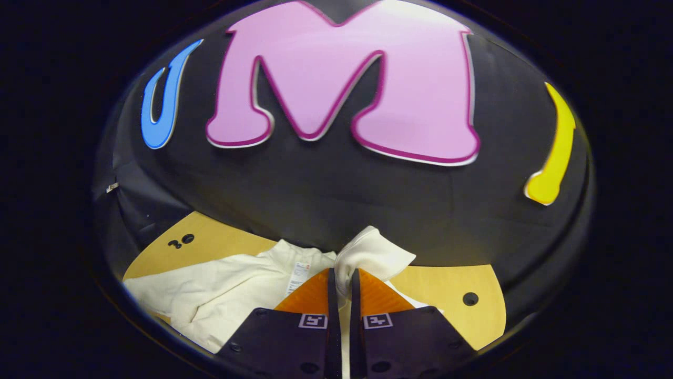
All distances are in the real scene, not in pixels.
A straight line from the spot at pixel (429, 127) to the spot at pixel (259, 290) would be 42.3 cm long.
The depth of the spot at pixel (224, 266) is 30.8 cm.
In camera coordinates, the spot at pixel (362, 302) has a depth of 7.9 cm.
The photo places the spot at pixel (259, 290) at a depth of 26.5 cm.
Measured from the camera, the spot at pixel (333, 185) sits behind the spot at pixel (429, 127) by 8.2 cm.
